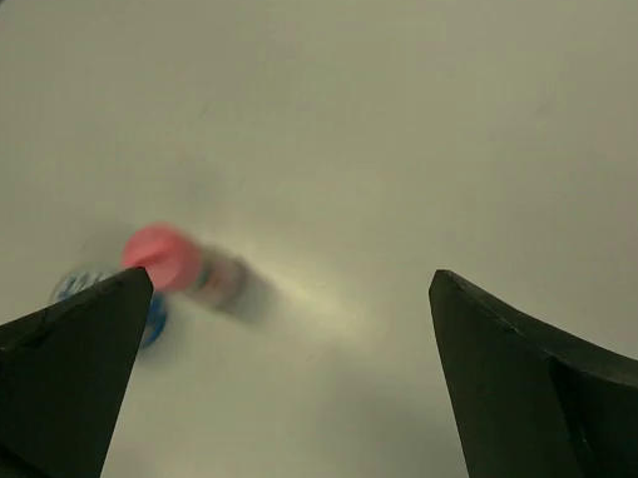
Hey, which is nearer the camera, the bottle seen at x=178, y=262 or point x=287, y=54?
the bottle seen at x=178, y=262

Hey, which is nearer the camera, point x=468, y=55 or point x=515, y=438?
point x=515, y=438

Hey, which is nearer the camera, point x=0, y=459 or point x=518, y=135?
point x=0, y=459

Camera-to-point x=446, y=54 range? Round it.
approximately 0.45 m

the depth at point x=187, y=436? Round it.
approximately 0.40 m

